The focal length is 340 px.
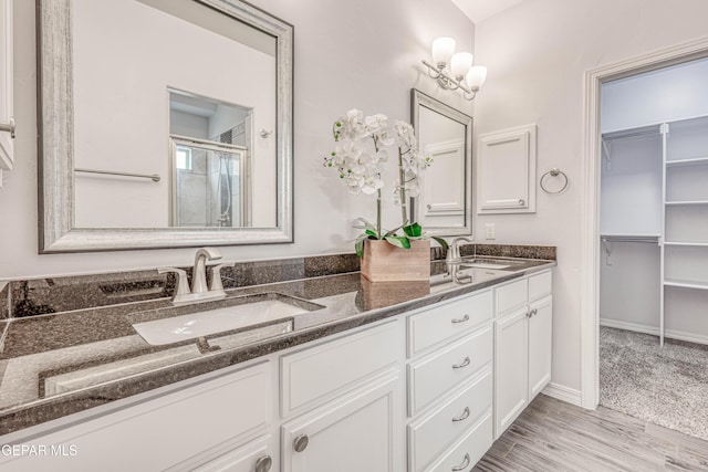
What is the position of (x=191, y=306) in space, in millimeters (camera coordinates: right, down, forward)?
(-459, 200, 955)

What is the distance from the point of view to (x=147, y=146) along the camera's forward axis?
102cm

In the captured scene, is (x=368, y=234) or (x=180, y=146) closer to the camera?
(x=180, y=146)

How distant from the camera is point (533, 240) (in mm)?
2174

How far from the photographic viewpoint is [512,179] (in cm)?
224

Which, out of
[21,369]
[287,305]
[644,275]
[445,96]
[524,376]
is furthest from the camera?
[644,275]

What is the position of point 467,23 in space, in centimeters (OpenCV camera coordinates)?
(80, -150, 238)

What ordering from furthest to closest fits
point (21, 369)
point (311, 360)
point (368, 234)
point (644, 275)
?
point (644, 275) → point (368, 234) → point (311, 360) → point (21, 369)

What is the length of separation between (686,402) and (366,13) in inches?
110

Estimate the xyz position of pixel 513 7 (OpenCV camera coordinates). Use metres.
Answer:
(1.07, -1.54, 2.26)

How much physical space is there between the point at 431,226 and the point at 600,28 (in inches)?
58.0

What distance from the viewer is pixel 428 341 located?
109 cm

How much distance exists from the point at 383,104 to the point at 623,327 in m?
3.28

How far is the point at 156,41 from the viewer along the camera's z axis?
3.40 feet

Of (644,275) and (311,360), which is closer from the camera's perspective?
(311,360)

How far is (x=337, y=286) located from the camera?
1.21 m

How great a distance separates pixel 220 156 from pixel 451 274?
107 centimetres

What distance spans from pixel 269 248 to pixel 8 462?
3.05ft

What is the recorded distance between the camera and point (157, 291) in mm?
1003

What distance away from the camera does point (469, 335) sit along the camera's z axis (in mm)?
1291

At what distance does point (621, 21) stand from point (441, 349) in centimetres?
210

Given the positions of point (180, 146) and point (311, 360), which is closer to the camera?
point (311, 360)

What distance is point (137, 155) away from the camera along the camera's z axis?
100 centimetres
